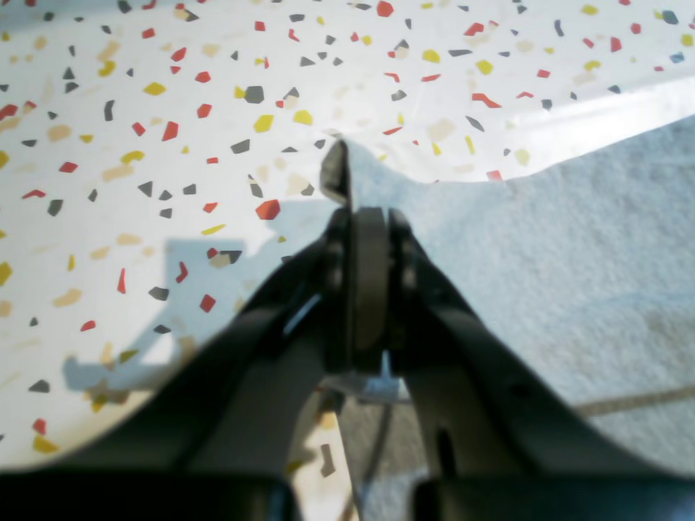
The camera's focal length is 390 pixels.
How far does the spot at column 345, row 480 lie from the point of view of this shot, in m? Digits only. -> 0.188
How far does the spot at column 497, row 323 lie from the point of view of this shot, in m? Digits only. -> 0.200
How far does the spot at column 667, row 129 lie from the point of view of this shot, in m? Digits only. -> 0.246
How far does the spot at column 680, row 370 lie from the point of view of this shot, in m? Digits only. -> 0.189
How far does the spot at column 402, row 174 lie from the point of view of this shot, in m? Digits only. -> 0.231
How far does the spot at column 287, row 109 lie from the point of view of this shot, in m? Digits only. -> 0.249
